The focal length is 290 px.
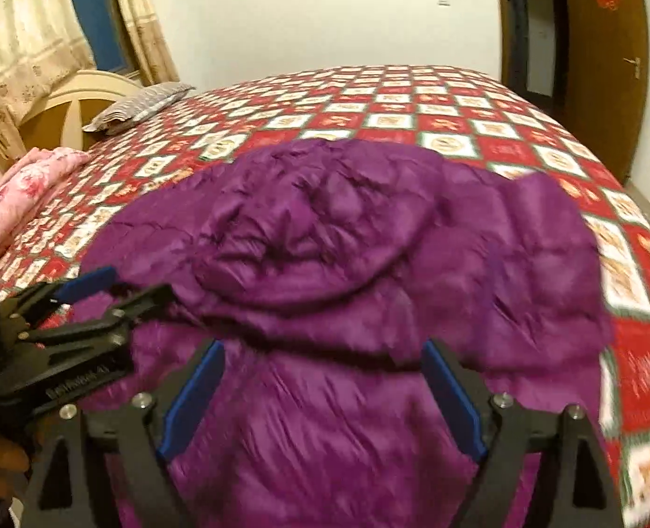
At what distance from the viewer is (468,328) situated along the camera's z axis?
0.454ft

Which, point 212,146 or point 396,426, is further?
point 212,146

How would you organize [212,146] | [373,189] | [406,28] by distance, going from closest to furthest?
[373,189] < [212,146] < [406,28]

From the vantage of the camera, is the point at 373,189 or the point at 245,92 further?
the point at 245,92

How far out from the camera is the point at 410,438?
0.12 metres

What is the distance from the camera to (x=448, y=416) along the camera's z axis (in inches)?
3.16

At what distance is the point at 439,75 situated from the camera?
30.76 inches

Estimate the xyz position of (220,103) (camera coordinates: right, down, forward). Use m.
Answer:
(-0.364, -0.564, 0.861)

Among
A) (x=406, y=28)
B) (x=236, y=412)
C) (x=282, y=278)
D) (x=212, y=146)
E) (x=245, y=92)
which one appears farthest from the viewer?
(x=406, y=28)

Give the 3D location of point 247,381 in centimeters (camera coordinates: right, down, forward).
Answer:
(-4.6, 7.0, 16.0)

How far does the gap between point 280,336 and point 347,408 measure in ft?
0.18

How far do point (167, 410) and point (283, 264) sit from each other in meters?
0.12

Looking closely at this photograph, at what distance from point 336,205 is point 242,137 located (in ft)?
1.33

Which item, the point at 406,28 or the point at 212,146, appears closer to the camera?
the point at 212,146

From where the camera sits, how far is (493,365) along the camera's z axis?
14.0 centimetres

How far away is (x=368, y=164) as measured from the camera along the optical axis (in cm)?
23.4

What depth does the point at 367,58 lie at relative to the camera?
1.70 meters

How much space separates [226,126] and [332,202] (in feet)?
1.79

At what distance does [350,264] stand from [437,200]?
0.312 feet

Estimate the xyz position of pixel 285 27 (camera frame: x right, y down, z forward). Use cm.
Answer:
(-27.4, -170.0, 155.7)

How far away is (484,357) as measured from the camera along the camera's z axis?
0.14 metres

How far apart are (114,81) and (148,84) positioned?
1.016ft

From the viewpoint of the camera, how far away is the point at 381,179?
8.64 inches
